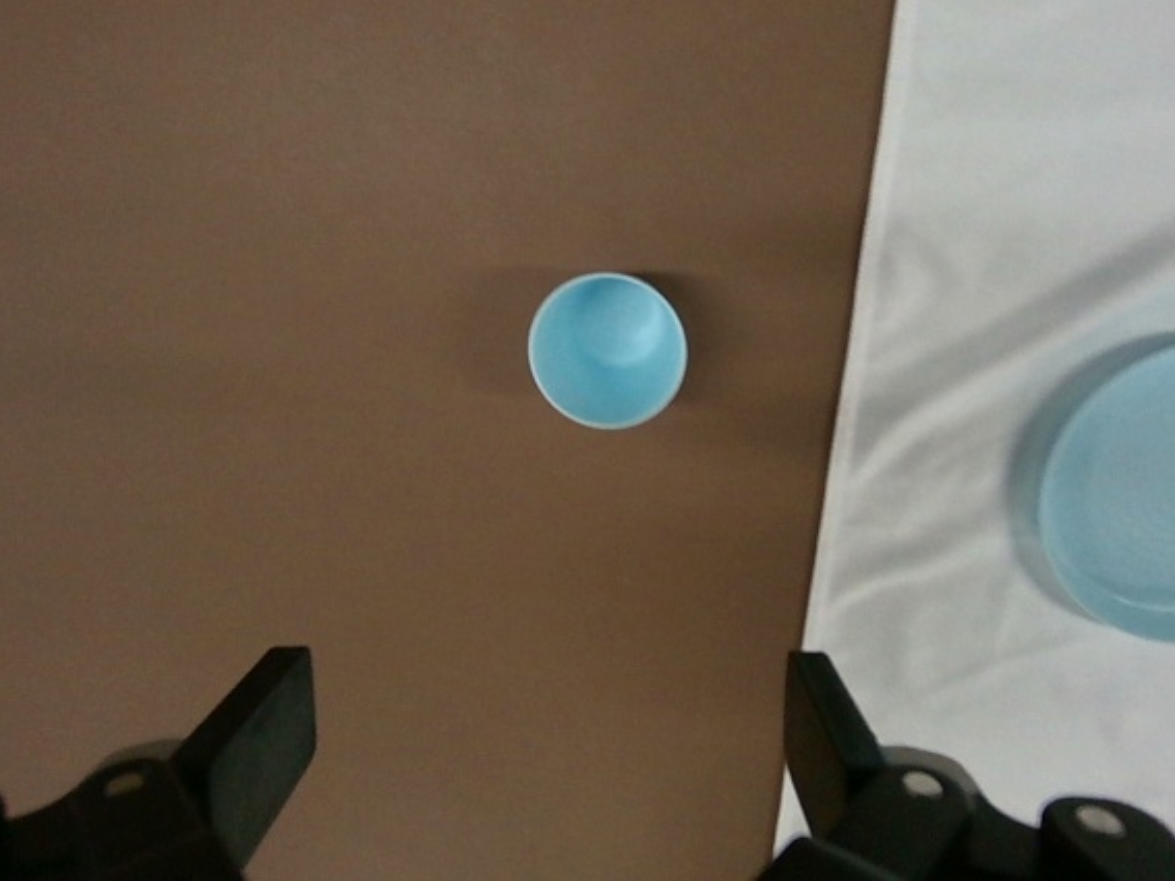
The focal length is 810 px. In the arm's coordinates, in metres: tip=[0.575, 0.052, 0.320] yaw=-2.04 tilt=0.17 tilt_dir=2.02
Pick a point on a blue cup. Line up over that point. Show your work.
Blue cup: at (610, 351)
Going straight down, the gripper lands at: (634, 391)
Gap right in the image ≈ -0.014 m
Gap up in the image ≈ 0.019 m
Image right, in the arm's axes = (cos(yaw), sin(yaw)) = (cos(-2.04), sin(-2.04)) = (-0.452, -0.892)
Image up, in the arm's axes = (-sin(yaw), cos(yaw)) = (0.892, -0.452)
Move = gap right × image right + gap up × image up = -0.014 × (-0.452, -0.892) + 0.019 × (0.892, -0.452) = (0.023, 0.004) m
Target = tip + move = (0.575, 0.052) + (0.023, 0.004) = (0.598, 0.056) m
Distance to move = √(0.023² + 0.004²) = 0.023 m
Already lined up (within 0.02 m)? 0.023 ≥ 0.02, so no
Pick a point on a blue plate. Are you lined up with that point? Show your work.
Blue plate: at (1157, 490)
Going straight down, the gripper lands at: (634, 391)
Gap right in the image ≈ 0.298 m
Gap up in the image ≈ -0.068 m
Image right, in the arm's axes = (cos(yaw), sin(yaw)) = (cos(-2.04), sin(-2.04)) = (-0.452, -0.892)
Image up, in the arm's axes = (-sin(yaw), cos(yaw)) = (0.892, -0.452)
Move = gap right × image right + gap up × image up = 0.298 × (-0.452, -0.892) + (-0.068) × (0.892, -0.452) = (-0.195, -0.235) m
Target = tip + move = (0.575, 0.052) + (-0.195, -0.235) = (0.380, -0.183) m
Distance to move = √((-0.195)² + (-0.235)²) = 0.305 m
Lined up (within 0.02 m)? 0.305 ≥ 0.02, so no
